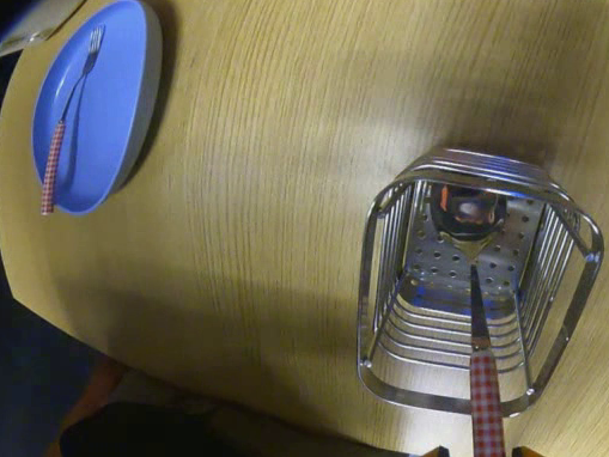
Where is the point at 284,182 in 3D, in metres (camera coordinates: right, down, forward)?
(-0.014, -0.032, 0.245)

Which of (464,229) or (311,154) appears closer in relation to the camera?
(464,229)

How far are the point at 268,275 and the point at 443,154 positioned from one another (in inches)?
6.04

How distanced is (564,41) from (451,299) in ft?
0.590

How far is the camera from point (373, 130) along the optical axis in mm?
210

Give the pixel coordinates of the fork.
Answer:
(61, 122)

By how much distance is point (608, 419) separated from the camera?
0.657 feet

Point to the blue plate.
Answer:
[119, 77]

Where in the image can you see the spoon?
(486,412)

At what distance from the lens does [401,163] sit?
20.9 cm

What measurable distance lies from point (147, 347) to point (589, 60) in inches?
18.41

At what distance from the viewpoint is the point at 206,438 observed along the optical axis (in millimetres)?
338

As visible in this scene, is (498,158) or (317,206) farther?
(317,206)

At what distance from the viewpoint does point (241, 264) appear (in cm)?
28.6

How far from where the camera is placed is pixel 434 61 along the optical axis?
183 mm

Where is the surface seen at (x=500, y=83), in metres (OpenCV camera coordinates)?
(0.089, -0.089, 0.171)

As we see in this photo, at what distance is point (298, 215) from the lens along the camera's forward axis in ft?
0.818

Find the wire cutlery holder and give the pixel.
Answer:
(515, 250)

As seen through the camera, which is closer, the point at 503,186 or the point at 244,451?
the point at 503,186

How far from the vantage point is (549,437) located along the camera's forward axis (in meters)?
0.230

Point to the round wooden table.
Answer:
(304, 148)

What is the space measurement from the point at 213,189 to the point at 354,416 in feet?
0.791
